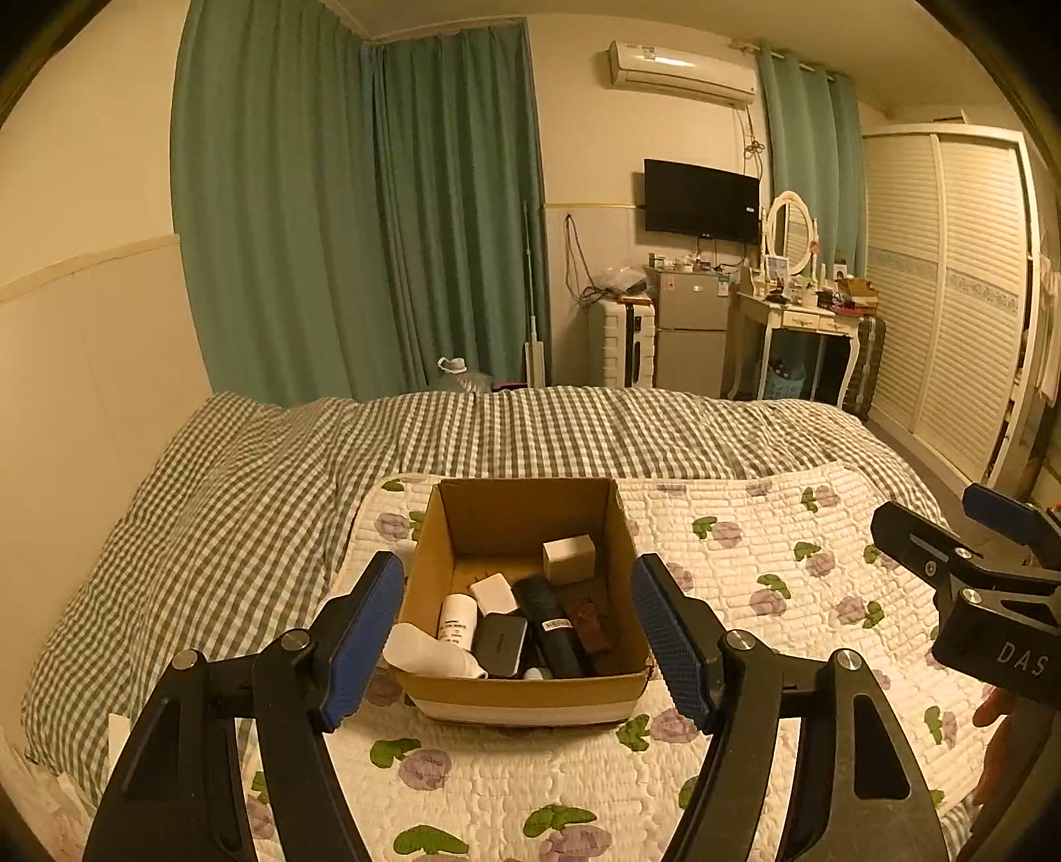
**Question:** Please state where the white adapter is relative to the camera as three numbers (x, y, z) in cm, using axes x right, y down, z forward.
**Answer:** (-2.1, 13.9, 39.8)

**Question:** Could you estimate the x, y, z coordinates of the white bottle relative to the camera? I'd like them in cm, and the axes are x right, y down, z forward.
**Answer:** (-5.2, 15.3, 35.8)

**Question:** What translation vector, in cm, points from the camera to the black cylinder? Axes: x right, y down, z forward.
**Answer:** (3.5, 15.5, 34.4)

